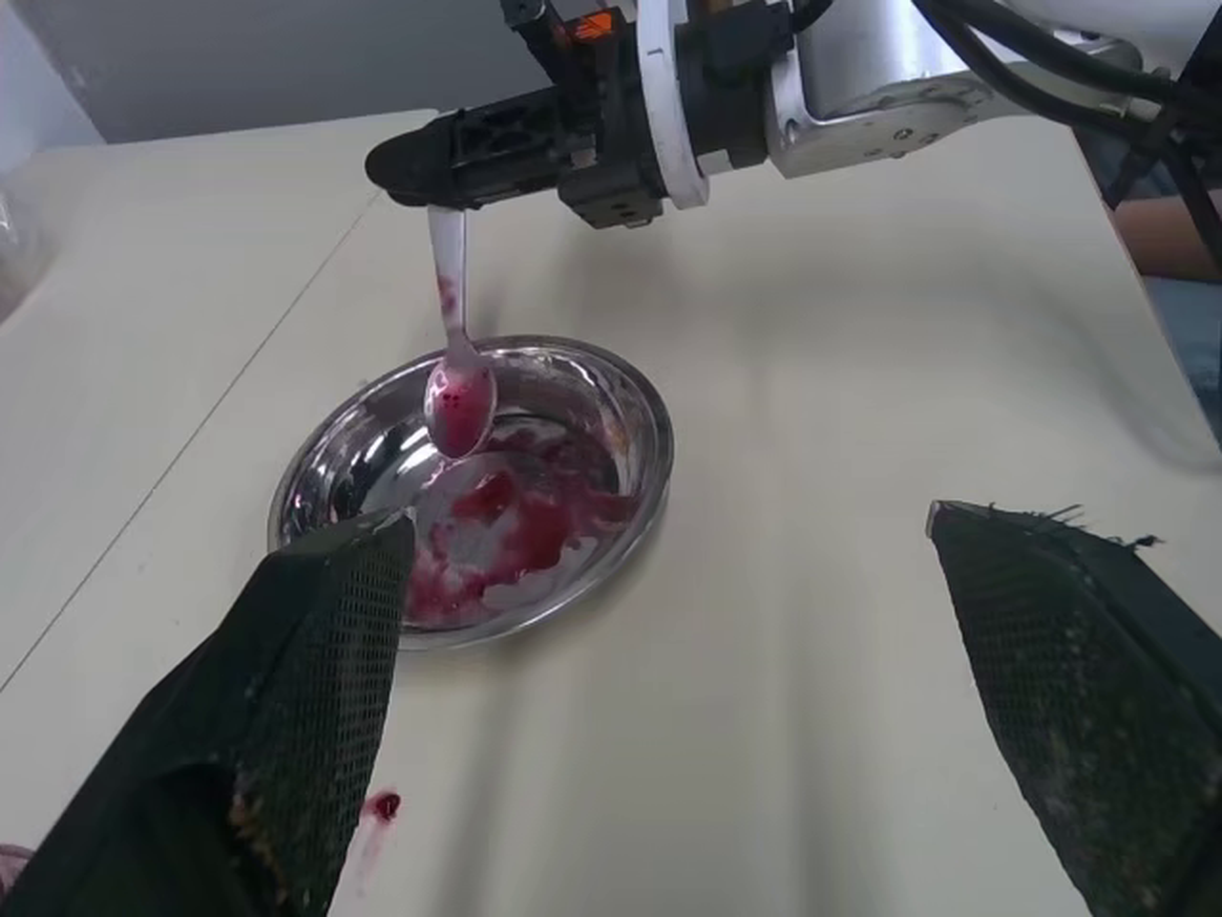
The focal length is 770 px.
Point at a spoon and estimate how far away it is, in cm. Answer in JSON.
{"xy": [461, 396], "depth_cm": 28.5}
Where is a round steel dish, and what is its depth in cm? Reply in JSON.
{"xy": [371, 459], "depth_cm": 28.6}
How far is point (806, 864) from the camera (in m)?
0.18
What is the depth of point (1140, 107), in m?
0.20
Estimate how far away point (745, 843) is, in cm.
18.5
